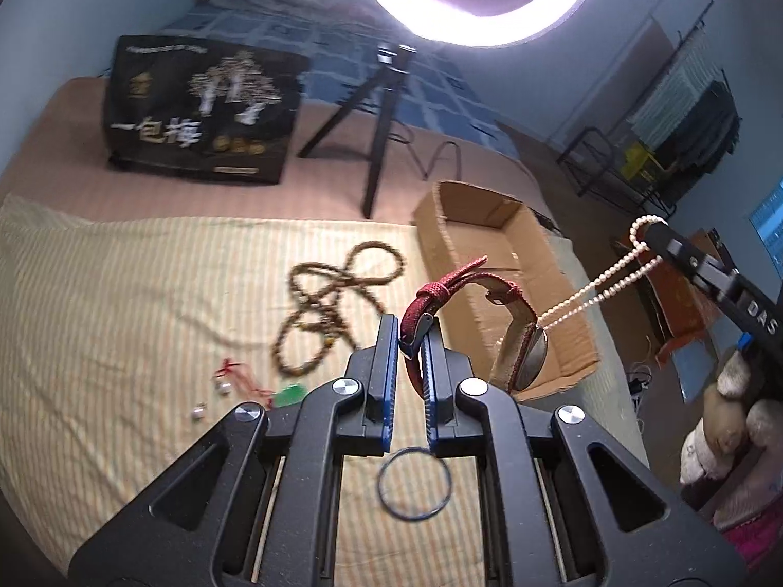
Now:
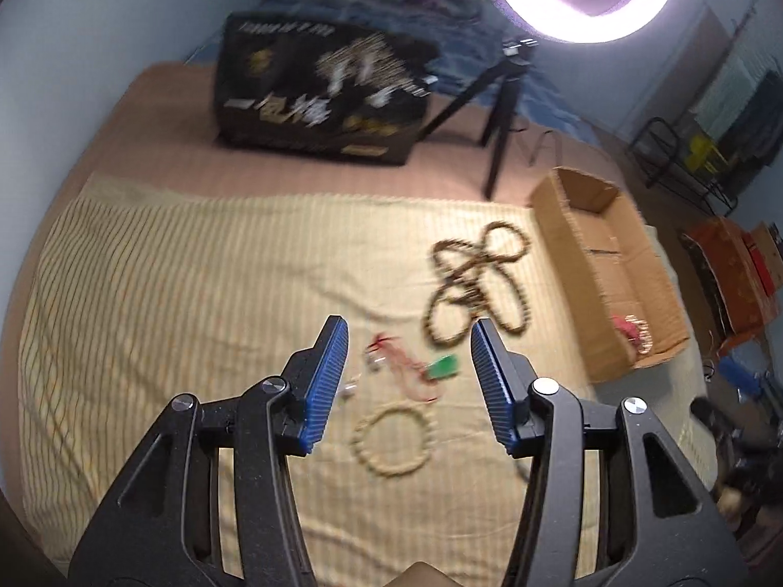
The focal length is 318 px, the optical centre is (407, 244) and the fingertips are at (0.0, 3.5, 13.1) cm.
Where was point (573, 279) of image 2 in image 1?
[450, 302]
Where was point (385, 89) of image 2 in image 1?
[253, 107]
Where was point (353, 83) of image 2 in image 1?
[223, 102]
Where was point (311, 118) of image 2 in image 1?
[184, 139]
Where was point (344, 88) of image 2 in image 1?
[214, 108]
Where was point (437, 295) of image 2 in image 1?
[291, 321]
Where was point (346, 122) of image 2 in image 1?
[217, 142]
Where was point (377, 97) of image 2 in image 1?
[245, 116]
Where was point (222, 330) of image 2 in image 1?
[95, 350]
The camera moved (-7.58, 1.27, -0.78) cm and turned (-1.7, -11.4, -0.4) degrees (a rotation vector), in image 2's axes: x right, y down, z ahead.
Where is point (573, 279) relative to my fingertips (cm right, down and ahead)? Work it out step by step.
In image 1: (450, 302)
Lens distortion: too large to triangulate
Depth by eye ≈ 30.6 cm
Right of the camera ≈ 17.8 cm
Down from the camera ≈ 3.7 cm
Offset = (right, down, depth) − fingertips = (17.8, 3.7, 30.6) − (0.0, 3.5, 13.1) = (17.8, 0.2, 17.5) cm
Is that point where the fingertips would close? no
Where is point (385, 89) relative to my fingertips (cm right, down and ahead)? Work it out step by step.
In image 1: (253, 107)
Lens distortion: too large to triangulate
Depth by eye ≈ 30.4 cm
Right of the camera ≈ -2.3 cm
Down from the camera ≈ -16.3 cm
Offset = (right, down, depth) − fingertips = (-2.3, -16.3, 30.4) − (0.0, 3.5, 13.1) = (-2.3, -19.8, 17.3) cm
Is that point where the fingertips would close? no
